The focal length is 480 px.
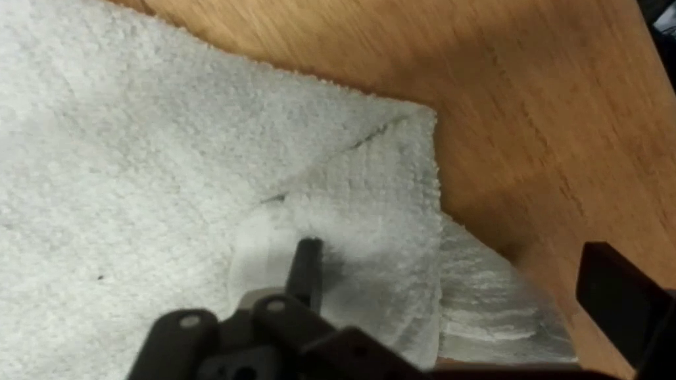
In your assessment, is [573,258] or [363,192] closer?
[363,192]

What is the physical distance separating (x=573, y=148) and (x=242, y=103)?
0.121 m

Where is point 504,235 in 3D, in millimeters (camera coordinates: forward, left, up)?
(188, -66, -18)

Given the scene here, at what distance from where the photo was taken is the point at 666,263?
189mm

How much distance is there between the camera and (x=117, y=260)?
17.9 cm

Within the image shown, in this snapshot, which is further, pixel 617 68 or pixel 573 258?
pixel 573 258

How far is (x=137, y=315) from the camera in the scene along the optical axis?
0.186 metres

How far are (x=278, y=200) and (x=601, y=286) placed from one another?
0.352 ft

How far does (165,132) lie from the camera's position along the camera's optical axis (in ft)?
0.526

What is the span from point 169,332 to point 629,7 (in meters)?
0.175

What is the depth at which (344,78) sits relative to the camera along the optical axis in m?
0.173

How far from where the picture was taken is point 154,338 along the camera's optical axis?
10.3cm

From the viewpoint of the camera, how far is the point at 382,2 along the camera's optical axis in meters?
0.165

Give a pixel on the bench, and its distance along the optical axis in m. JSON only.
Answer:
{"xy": [517, 84], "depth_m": 0.171}

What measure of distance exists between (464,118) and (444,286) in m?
0.062

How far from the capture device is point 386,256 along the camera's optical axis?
0.162 metres

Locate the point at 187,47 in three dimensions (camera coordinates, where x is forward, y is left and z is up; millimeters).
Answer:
(155, 47, 45)

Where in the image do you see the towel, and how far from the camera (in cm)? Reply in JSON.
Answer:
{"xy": [135, 182], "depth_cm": 16.9}
